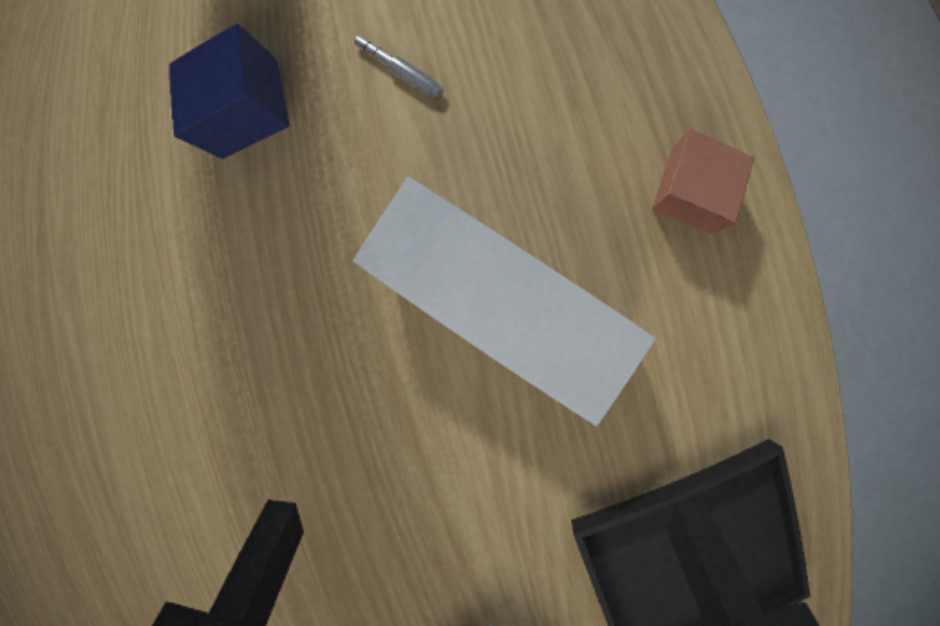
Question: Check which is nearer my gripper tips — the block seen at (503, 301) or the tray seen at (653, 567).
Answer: block

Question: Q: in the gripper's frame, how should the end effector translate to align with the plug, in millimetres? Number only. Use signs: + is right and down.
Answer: -43, -134

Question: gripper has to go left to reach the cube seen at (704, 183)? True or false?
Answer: false

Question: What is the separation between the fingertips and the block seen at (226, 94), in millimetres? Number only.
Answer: 220

